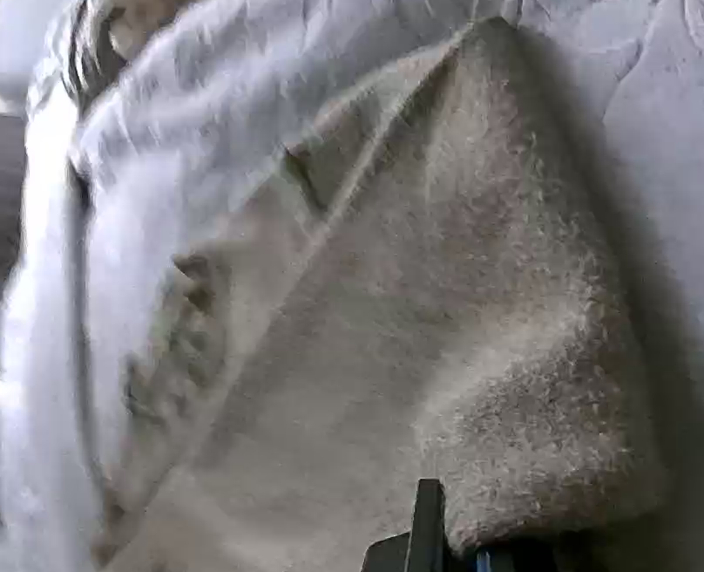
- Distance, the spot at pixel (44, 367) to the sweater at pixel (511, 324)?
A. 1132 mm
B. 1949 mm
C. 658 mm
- C.
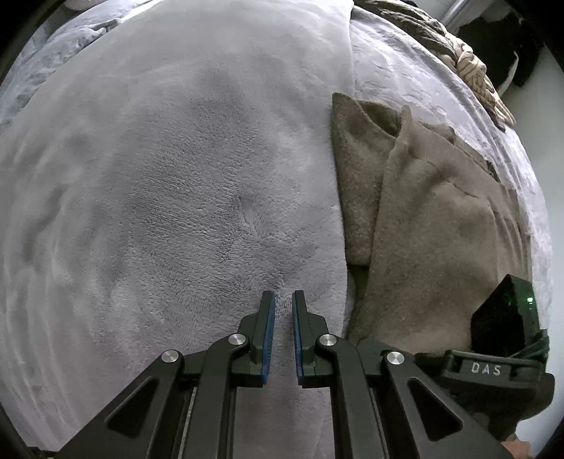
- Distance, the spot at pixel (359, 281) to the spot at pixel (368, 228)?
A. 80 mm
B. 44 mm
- B.
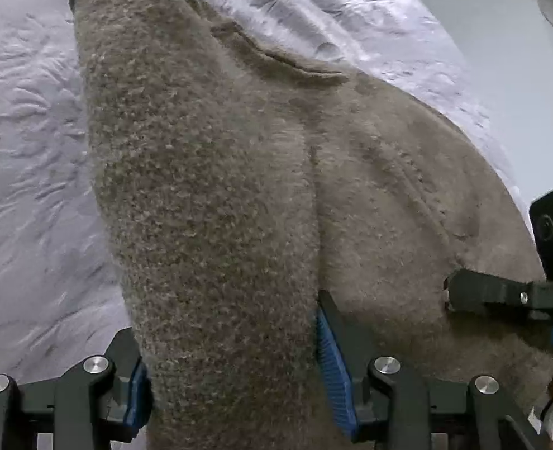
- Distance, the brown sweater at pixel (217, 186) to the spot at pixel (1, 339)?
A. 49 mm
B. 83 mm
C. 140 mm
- C.
